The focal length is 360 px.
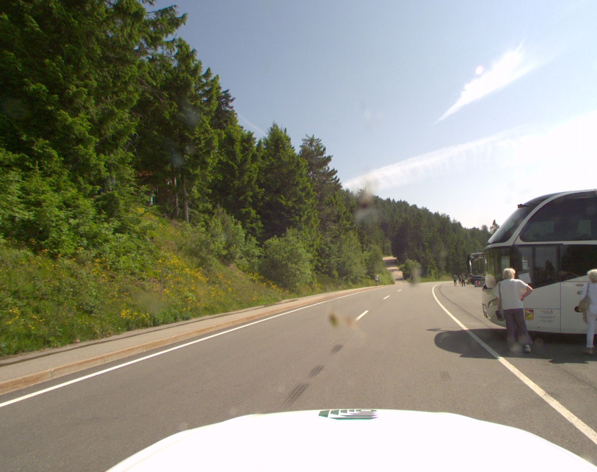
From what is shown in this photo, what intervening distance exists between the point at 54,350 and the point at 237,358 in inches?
174

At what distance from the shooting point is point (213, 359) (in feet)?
22.1

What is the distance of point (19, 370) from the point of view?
6.19 meters

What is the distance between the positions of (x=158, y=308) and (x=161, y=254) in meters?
5.57

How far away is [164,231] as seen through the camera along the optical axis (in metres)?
22.1

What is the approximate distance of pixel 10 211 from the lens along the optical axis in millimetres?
12032

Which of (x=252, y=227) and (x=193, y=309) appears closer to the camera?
(x=193, y=309)

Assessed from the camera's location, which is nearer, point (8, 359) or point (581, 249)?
point (581, 249)

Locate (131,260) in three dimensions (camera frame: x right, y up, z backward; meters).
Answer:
(-6.62, -1.03, -15.28)

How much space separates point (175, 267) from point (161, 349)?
9.89m

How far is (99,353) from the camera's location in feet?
23.6

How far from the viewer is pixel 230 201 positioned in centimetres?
3365

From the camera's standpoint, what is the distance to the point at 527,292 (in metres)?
6.41

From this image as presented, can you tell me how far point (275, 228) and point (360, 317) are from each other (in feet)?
77.6

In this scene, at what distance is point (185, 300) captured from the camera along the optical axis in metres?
14.1

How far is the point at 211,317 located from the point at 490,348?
10.3 meters

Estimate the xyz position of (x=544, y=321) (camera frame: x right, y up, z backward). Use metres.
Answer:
(5.41, -1.82, -7.05)

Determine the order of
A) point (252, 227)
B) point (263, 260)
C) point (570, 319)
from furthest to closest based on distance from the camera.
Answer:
point (252, 227)
point (263, 260)
point (570, 319)

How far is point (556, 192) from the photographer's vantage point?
7.40 m

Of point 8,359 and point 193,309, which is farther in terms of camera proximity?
point 193,309

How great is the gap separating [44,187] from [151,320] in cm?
562

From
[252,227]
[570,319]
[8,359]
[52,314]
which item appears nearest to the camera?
[570,319]

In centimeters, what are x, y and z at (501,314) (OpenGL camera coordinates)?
(412, -154, -663)
